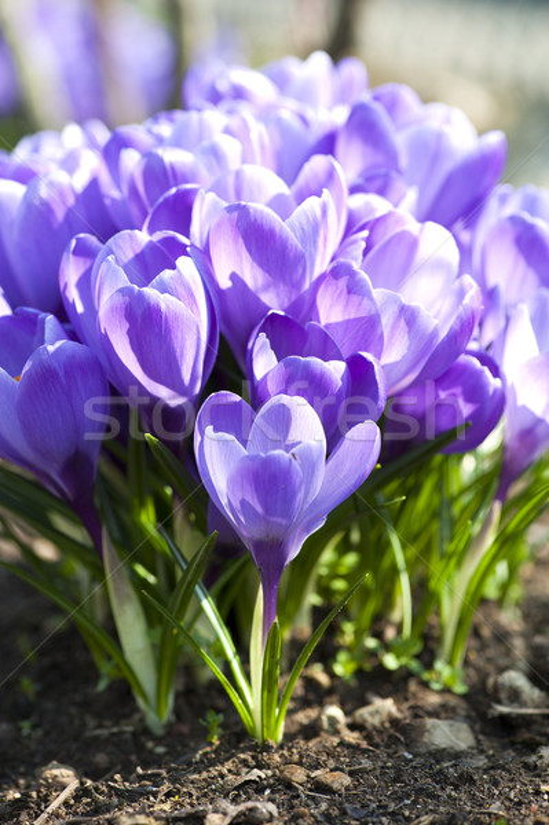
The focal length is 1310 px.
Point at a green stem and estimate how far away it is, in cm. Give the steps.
Position in the image: (464, 582)
Opposite edges: (442, 659), (496, 499)
Size in pixels = sqrt((496 - 442)**2 + (659 - 499)**2) = 169 px
Real size ~ 4.6 cm
Depth = focal length * real size / size in pixels = 1310 * 4.6 / 169 = 35.7 cm
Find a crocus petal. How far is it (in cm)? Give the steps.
Position in the image: (70, 417)
Opposite edges: (59, 343), (69, 499)
Size in pixels = sqrt((69 - 59)**2 + (499 - 343)**2) = 156 px
Real size ~ 3.7 cm
Depth = focal length * real size / size in pixels = 1310 * 3.7 / 156 = 31.1 cm
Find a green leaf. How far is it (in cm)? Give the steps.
Position in the image: (179, 615)
Opposite edges: (158, 715), (213, 532)
Size in pixels = sqrt((213 - 158)**2 + (715 - 532)**2) = 191 px
Real size ~ 4.7 cm
Depth = focal length * real size / size in pixels = 1310 * 4.7 / 191 = 32.2 cm
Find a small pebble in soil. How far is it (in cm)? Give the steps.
Position in the image: (440, 736)
Opposite edges: (412, 734), (474, 737)
Size in pixels = sqrt((474 - 412)**2 + (737 - 734)**2) = 62 px
Real size ~ 1.6 cm
Depth = focal length * real size / size in pixels = 1310 * 1.6 / 62 = 33.8 cm
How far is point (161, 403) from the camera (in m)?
0.31
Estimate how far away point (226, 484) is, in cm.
28.9
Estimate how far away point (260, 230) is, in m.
0.30
